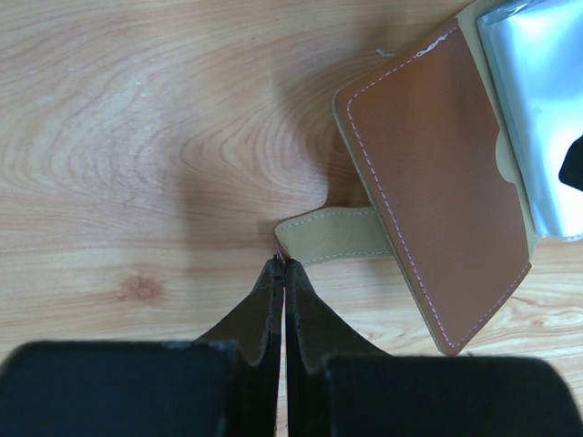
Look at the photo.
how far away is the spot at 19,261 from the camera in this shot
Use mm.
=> 139 millimetres.
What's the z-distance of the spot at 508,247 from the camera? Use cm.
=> 15.0 centimetres.
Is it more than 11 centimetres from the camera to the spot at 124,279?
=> Yes.
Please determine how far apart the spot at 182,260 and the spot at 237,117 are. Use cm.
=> 5.8 centimetres.
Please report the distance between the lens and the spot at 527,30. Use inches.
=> 5.2 inches.
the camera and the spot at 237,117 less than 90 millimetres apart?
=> No.
